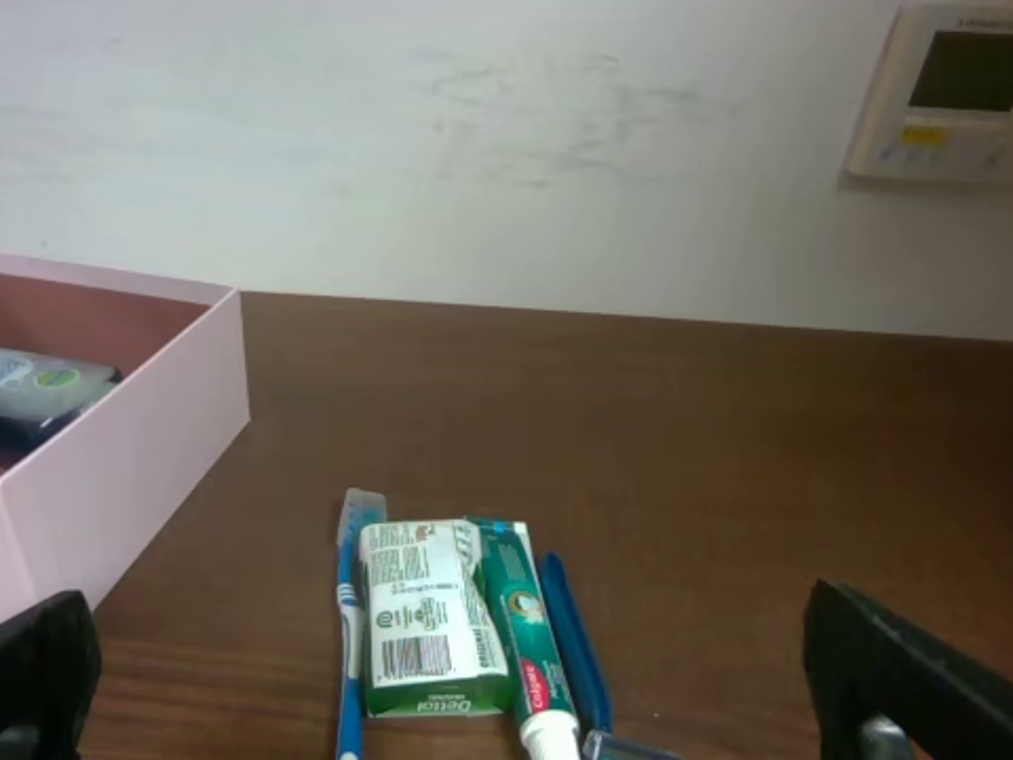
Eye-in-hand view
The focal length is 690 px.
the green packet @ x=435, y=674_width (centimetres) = 5
